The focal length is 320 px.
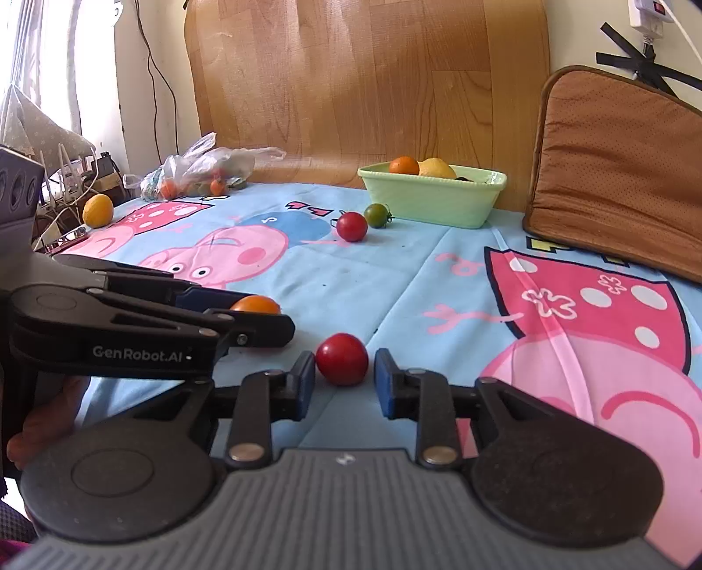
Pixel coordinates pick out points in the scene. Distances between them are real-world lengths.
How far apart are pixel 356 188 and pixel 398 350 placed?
405 millimetres

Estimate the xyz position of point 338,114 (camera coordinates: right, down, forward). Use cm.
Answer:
(-0.7, -28.7, 51.2)

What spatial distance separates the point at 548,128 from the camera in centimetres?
34.7

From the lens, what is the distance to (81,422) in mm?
128

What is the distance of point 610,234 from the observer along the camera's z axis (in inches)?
11.38

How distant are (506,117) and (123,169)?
892mm

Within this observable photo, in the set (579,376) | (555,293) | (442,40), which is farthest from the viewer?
(442,40)

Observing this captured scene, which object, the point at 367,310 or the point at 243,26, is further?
the point at 243,26

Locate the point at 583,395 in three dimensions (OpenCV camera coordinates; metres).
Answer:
(0.122, 0.058, 0.125)

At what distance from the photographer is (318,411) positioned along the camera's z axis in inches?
5.68

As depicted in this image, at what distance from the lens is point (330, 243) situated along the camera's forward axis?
1.013 feet

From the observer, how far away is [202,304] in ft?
0.599

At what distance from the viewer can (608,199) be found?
0.329 meters

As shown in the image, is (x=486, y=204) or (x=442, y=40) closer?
(x=486, y=204)

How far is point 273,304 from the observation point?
18.5cm

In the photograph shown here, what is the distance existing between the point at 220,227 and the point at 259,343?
0.860ft

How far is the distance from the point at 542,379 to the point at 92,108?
1182mm

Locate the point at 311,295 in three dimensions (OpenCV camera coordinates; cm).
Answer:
(-2.2, 1.0, 23.1)

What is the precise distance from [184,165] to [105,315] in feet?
1.805

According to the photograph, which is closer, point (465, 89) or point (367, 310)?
point (367, 310)

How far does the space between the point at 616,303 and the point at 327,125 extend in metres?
0.513

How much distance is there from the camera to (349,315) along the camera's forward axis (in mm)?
207

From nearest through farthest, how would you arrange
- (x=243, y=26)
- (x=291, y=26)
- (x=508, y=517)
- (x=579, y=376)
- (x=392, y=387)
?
1. (x=508, y=517)
2. (x=392, y=387)
3. (x=579, y=376)
4. (x=291, y=26)
5. (x=243, y=26)
